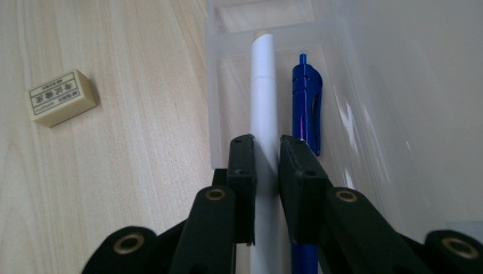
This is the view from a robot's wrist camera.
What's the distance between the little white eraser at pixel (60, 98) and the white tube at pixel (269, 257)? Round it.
Around 14 centimeters
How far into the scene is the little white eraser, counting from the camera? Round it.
Around 14 centimeters
